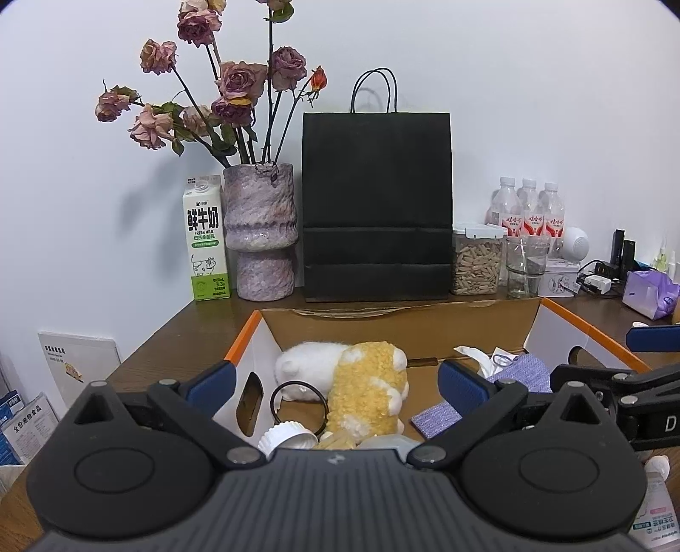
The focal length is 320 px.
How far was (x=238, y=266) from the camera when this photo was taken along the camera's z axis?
1.848 ft

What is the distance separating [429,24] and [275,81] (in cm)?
40.3

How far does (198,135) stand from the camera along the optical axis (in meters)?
0.48

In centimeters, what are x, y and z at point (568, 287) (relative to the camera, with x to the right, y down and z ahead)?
(46.3, 0.7, 51.7)

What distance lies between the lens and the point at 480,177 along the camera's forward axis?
599 mm

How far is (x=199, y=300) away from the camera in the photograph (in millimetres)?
571

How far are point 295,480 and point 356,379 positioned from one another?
7.09 inches

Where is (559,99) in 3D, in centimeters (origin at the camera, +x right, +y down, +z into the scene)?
(53.5, -44.4, 52.8)

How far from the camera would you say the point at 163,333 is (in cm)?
43.1

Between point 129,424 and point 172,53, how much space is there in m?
0.55

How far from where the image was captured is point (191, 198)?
520 millimetres

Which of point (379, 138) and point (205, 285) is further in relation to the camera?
point (205, 285)

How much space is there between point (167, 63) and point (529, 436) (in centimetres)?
60.2

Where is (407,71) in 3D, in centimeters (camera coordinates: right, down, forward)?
(14.4, -43.9, 53.7)

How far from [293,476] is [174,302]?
742 millimetres

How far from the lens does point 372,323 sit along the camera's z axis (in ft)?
1.08

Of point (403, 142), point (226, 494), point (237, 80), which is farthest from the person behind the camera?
point (403, 142)

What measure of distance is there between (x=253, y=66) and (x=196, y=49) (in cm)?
31.5

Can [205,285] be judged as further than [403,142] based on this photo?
Yes

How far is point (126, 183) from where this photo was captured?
60.8cm

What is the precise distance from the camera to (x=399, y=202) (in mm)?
510

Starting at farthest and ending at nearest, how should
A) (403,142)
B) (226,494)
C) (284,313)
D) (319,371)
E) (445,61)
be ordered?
(445,61), (403,142), (284,313), (319,371), (226,494)

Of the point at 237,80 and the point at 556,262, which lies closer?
the point at 237,80
